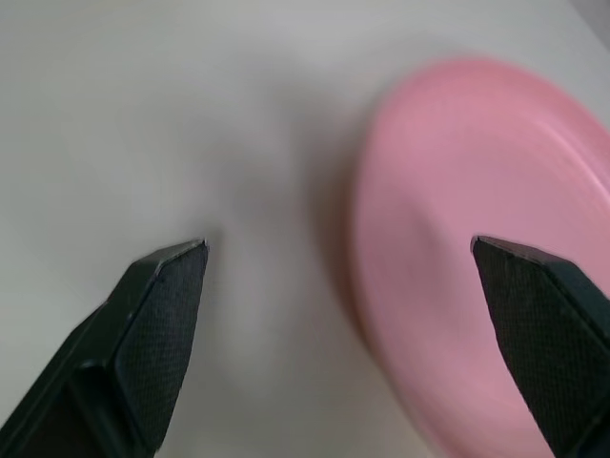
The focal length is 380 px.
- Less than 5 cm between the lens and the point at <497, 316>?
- No
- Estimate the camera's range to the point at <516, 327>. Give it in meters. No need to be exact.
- Roughly 0.08 m from the viewpoint.
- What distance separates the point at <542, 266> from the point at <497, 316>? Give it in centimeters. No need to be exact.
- Straight line: 2 cm.
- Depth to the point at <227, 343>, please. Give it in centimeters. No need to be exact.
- Maybe 11 cm.
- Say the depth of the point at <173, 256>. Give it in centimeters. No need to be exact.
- Looks like 8 cm.
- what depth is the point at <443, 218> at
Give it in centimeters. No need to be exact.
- About 16 cm.
